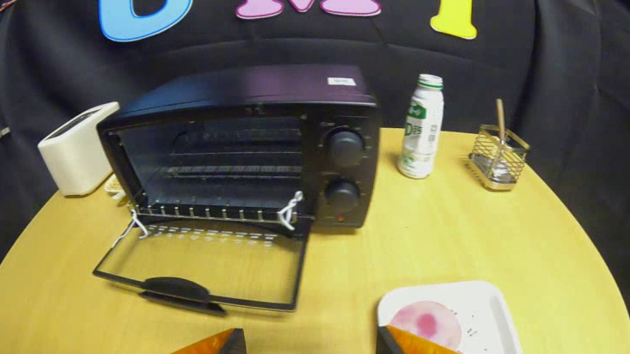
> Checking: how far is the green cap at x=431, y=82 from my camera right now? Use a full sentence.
The green cap at x=431, y=82 sits 39.5 centimetres from the camera.
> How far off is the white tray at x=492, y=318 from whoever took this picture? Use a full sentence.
Looking through the camera, the white tray at x=492, y=318 is about 23.5 centimetres away.
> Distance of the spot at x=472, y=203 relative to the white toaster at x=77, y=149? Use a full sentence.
The white toaster at x=77, y=149 and the spot at x=472, y=203 sit about 75.1 centimetres from each other.
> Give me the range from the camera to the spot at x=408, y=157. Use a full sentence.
The spot at x=408, y=157 is at a depth of 47.9 centimetres.
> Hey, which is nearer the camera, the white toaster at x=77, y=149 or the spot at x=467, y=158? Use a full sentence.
Comparing how far the white toaster at x=77, y=149 and the spot at x=467, y=158 are from the camera, the nearer is the white toaster at x=77, y=149.
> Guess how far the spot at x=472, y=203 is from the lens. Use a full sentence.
The spot at x=472, y=203 lies at roughly 43.2 centimetres from the camera.
